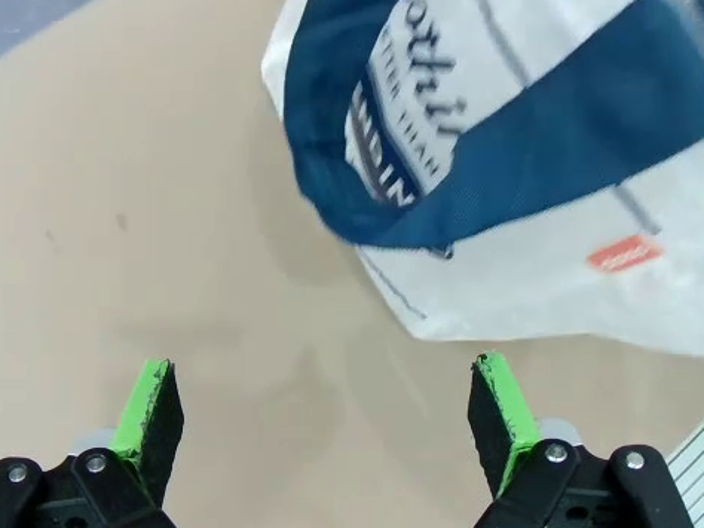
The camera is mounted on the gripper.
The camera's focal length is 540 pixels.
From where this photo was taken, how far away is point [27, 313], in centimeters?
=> 35.3cm
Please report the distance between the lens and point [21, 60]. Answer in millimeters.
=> 388mm
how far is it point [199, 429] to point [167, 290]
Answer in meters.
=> 0.103m
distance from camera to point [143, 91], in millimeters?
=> 400mm
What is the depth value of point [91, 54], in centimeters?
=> 39.8cm
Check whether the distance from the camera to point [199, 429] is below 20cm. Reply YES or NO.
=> NO
